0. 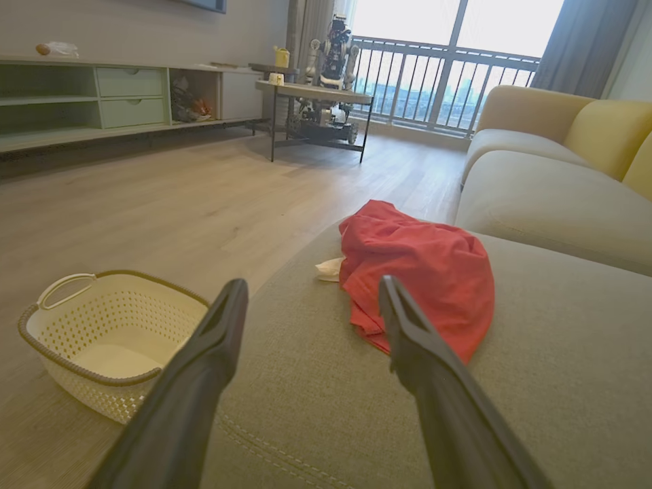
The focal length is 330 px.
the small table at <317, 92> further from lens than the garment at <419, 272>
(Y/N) Y
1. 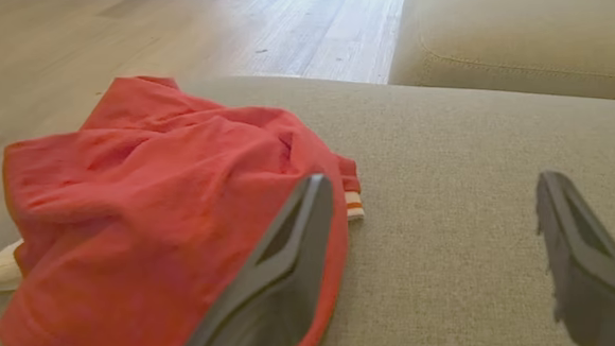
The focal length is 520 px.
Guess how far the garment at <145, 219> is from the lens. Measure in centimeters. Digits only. 23
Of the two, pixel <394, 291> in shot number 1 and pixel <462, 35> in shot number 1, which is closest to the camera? pixel <394, 291> in shot number 1
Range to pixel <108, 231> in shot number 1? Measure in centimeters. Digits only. 23
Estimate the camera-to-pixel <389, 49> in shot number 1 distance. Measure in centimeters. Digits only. 162
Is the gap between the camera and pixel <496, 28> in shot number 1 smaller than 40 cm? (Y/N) N
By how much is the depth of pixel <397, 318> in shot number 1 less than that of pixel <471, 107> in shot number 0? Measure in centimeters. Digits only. 346
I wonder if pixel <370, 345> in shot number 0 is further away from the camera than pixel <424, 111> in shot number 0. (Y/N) N
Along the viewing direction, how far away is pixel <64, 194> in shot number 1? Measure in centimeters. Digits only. 26
